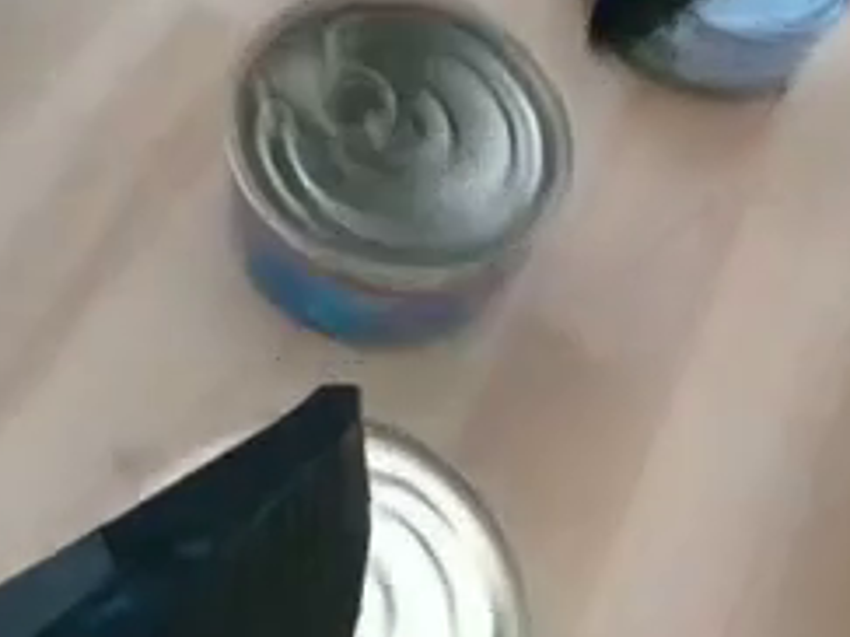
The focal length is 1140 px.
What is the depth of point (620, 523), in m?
0.285
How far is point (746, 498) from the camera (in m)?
0.298
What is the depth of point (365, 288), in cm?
26.0
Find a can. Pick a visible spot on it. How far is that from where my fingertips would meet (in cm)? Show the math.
Where the fingertips would meet: pixel (667, 452), depth ≈ 10.9 cm
Can: pixel (400, 152), depth ≈ 27.0 cm
Ahead = object depth − fingertip depth = 27.0 − 10.9 = 16.1 cm
Right of the fingertips ≈ -4.8 cm
Down from the fingertips ≈ -4.4 cm
Total distance = √(ahead² + right² + down²) = √(16.1² + (-4.8)² + (-4.4)²) = 17.4 cm
